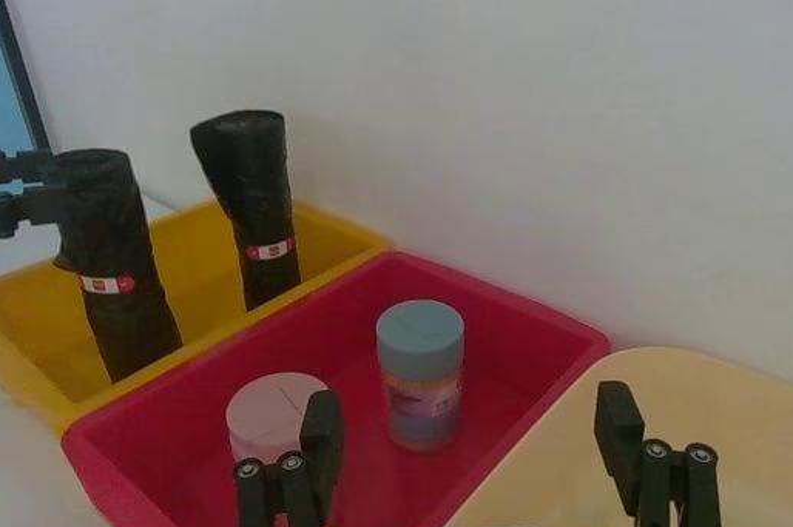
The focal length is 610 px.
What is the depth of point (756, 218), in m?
0.291
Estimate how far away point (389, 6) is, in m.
0.370
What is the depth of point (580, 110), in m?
0.323
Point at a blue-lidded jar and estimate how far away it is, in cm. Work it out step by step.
Position in the image: (420, 332)
Opposite edges: (420, 299), (420, 450)
Size in the image = 450 - 299 = 151 px
Actual size ~ 8.8 cm
Distance from the camera = focal length * actual size / size in the image = 610 * 8.8 / 151 = 35.5 cm
